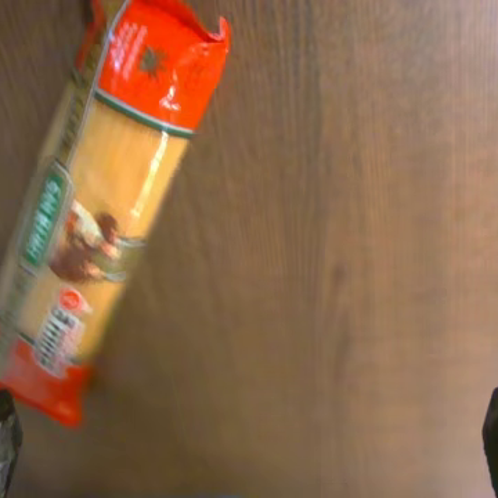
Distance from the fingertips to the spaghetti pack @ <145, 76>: 20.1 cm.
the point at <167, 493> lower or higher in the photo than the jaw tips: Lower.
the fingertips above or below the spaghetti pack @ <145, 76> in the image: Below.
